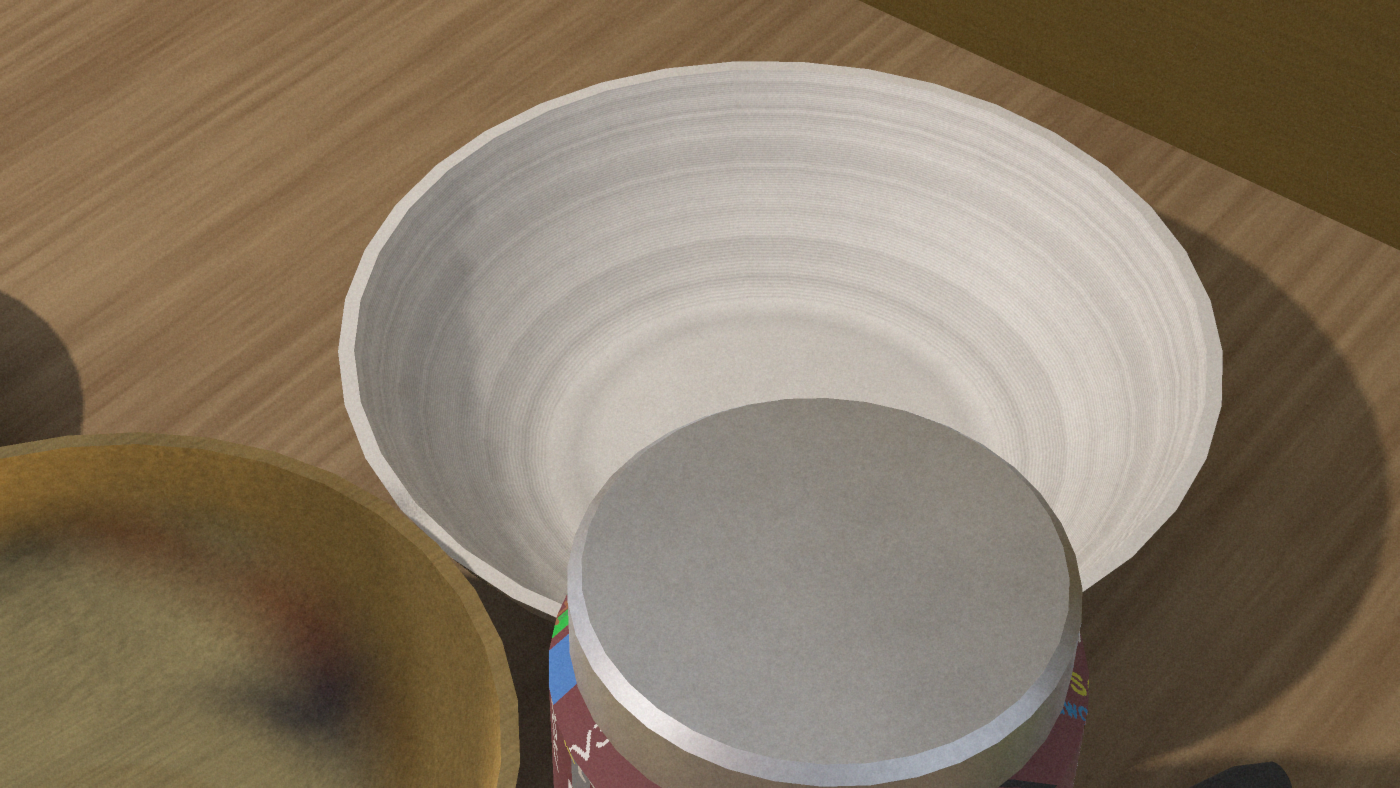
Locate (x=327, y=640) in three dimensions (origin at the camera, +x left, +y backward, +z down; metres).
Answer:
(0.067, -0.444, 0.044)

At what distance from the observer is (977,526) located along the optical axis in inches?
13.64

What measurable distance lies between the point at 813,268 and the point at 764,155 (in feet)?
0.09

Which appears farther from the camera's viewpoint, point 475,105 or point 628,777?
point 475,105

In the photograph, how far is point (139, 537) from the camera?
0.45m

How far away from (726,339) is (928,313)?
43mm

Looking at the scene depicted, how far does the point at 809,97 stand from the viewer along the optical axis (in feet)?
1.75

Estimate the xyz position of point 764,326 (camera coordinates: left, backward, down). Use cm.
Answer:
(-1.4, -52.6, -1.4)

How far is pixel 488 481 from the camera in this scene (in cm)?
48.2

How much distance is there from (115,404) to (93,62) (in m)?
0.12

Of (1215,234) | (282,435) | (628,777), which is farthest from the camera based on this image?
(1215,234)

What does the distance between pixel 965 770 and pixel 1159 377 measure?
0.18m

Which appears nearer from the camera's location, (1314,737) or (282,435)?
(1314,737)

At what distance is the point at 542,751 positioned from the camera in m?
0.45

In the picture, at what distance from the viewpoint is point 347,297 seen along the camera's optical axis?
480mm

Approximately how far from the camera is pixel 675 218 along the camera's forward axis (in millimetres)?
534

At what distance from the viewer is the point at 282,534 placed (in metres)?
0.45
